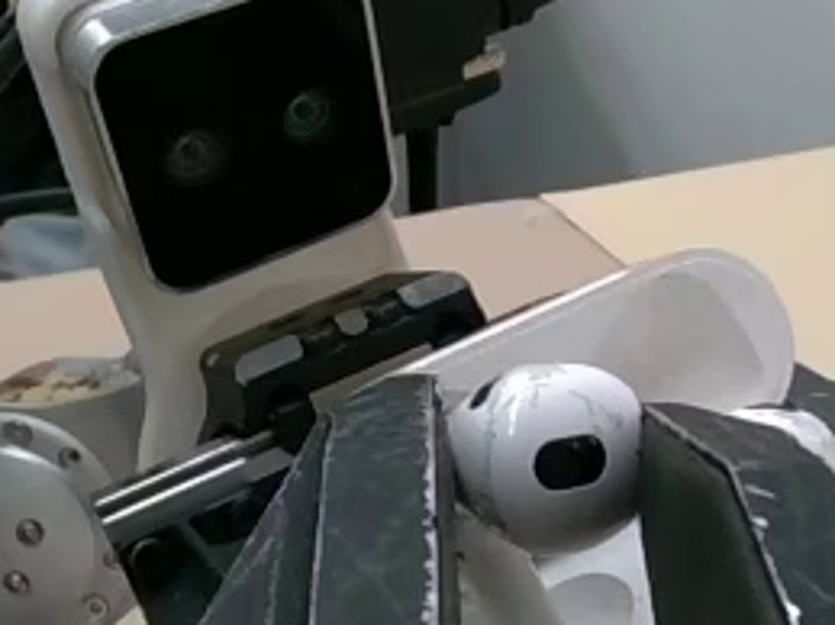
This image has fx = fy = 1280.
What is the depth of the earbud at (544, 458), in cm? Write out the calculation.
Physical size ≈ 1.5 cm
Edge pixels: (544, 365), (544, 552)
Apparent size = 552 - 365 = 187 px
Distance = focal length * physical size / apparent size = 1280 * 1.5 / 187 = 10.3 cm
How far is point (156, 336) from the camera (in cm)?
18.8
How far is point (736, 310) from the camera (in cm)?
12.6
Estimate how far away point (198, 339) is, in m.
0.19
